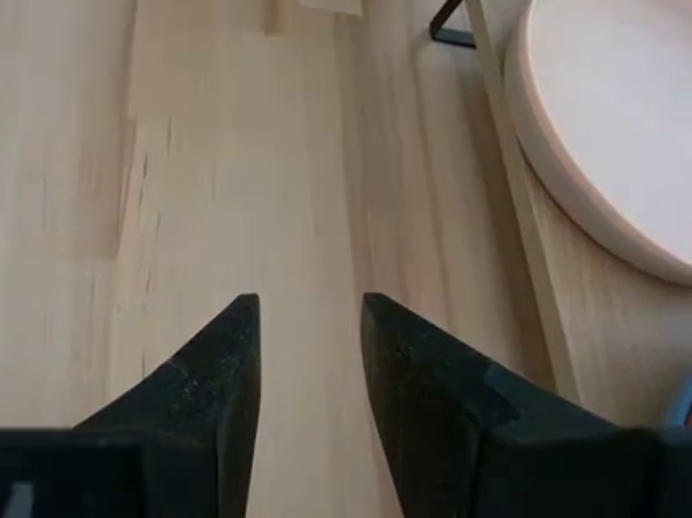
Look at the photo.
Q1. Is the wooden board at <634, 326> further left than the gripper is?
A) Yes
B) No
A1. B)

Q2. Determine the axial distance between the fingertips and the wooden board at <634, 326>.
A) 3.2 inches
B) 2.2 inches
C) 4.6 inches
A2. C)

